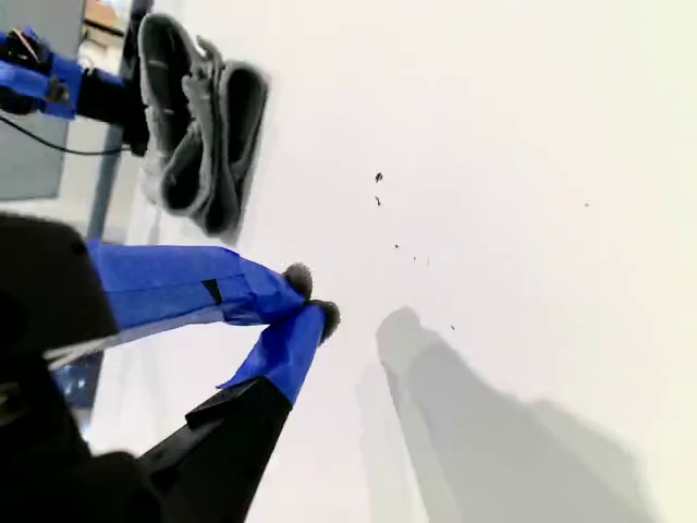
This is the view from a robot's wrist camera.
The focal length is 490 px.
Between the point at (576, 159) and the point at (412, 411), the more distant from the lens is the point at (412, 411).
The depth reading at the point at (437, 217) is 14.3 cm.
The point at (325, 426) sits 17.5 cm from the camera.
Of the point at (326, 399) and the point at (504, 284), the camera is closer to the point at (504, 284).
